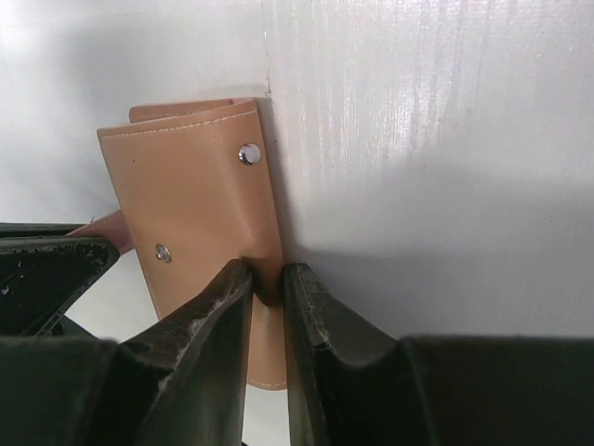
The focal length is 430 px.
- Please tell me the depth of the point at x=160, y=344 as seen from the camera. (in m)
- I'd say 0.073 m.
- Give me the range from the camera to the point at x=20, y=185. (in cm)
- Roughly 28.1 cm from the viewpoint.
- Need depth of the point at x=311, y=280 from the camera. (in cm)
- 11.9 cm or so.
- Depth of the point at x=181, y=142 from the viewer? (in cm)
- Roughly 13.3 cm.
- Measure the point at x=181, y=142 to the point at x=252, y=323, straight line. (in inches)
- Around 2.7 in.
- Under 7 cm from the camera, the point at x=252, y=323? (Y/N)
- N
